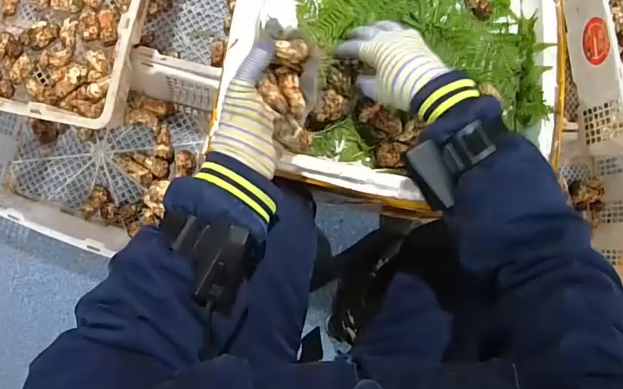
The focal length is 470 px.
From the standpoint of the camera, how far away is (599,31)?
2.484 ft

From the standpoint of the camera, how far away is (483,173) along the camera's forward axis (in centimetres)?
41.4

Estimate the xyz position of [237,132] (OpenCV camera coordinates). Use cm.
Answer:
(-7.0, -5.9, 43.6)

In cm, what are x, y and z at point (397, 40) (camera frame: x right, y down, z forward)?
(10.0, -17.0, 49.6)

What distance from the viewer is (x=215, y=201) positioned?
15.69 inches

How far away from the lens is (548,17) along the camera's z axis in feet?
1.945

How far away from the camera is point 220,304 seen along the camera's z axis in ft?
1.273

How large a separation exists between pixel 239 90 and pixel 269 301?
21.9cm

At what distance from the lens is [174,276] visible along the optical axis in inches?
14.37

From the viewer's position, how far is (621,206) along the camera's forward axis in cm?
97.3

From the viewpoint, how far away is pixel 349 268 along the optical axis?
3.422 feet

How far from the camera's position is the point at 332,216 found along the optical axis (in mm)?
989

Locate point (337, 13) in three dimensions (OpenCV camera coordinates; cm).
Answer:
(3.9, -24.3, 59.5)
